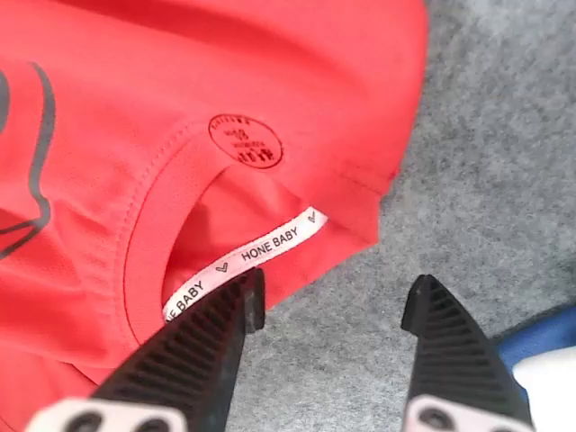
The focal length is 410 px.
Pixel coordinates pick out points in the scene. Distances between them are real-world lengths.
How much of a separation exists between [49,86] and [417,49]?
124 mm

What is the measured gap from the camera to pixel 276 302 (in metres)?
0.180

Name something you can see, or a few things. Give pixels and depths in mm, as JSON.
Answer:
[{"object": "white label", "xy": [244, 256], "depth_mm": 163}]

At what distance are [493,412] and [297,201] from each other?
9.5 cm

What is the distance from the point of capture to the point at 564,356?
13.3 cm

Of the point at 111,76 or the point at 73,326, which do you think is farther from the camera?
the point at 73,326

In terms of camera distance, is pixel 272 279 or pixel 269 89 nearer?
pixel 269 89

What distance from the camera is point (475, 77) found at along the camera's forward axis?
0.436 feet

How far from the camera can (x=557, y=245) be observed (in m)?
0.160

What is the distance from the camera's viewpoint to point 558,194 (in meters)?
0.150

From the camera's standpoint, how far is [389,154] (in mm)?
144

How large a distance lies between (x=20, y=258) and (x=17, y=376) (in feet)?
0.266

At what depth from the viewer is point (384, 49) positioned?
5.10 inches

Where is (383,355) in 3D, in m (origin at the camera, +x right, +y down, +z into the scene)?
(0.048, 0.068, 0.195)

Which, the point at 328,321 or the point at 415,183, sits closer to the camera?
the point at 415,183

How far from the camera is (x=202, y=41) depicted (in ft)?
0.429

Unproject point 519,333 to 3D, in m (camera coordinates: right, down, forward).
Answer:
(0.103, 0.053, 0.179)

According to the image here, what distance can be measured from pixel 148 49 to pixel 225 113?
31 mm
